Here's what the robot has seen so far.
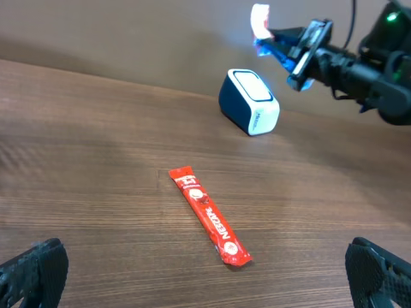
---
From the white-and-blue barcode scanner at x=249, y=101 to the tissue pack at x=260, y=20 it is 13.8 centimeters.
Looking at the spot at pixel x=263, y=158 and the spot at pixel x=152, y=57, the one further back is the spot at pixel x=152, y=57.
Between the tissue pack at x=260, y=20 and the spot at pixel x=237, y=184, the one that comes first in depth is the spot at pixel x=237, y=184.
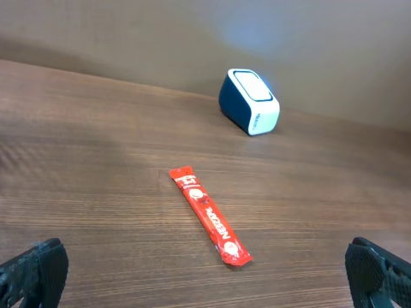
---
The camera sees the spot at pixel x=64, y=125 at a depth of 40.3 centimeters.
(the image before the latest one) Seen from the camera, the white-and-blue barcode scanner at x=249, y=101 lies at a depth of 51.6 centimeters.
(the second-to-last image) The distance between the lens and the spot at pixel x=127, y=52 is 55.4 centimeters.
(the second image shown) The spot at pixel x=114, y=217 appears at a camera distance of 29.6 centimeters.
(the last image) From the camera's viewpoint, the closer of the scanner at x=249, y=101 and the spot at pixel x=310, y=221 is the spot at pixel x=310, y=221.
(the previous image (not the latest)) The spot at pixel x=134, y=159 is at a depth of 38.5 centimeters.
